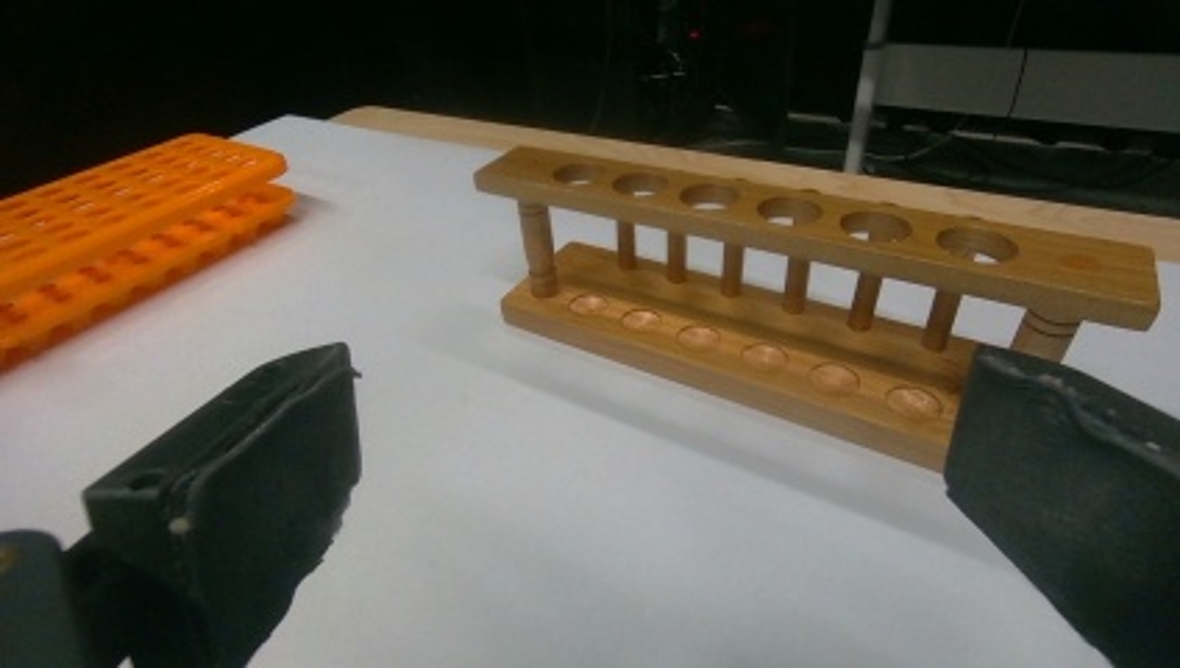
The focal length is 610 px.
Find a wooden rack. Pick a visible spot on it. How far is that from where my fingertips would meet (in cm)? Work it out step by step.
Where the fingertips would meet: at (637, 368), depth ≈ 11.2 cm
Wooden rack: at (858, 374), depth ≈ 24.7 cm
Forward = object depth - fingertip depth = 24.7 - 11.2 = 13.5 cm
Right of the fingertips ≈ 10.2 cm
Down from the fingertips ≈ 1.0 cm
Total distance = sqrt(forward^2 + right^2 + down^2) = sqrt(13.5^2 + 10.2^2 + 1.0^2) = 16.9 cm
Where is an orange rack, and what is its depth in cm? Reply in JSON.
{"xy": [109, 232], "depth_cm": 34.7}
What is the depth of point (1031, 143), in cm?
180.7
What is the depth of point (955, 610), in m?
0.184
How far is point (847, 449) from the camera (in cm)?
23.5
